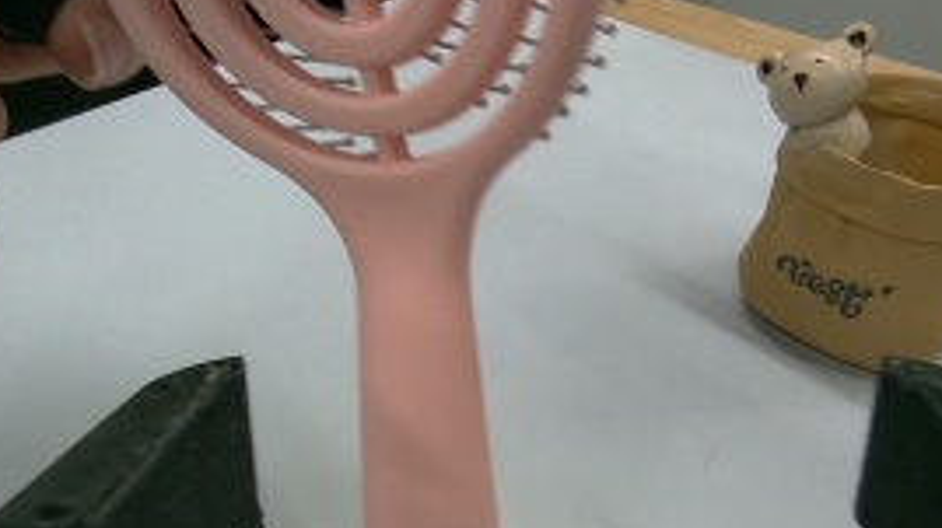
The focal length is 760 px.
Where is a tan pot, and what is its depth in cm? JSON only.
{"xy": [894, 218], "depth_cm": 22.1}
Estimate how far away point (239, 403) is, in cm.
8.8
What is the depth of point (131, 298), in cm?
33.7
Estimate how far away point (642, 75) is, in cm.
45.2
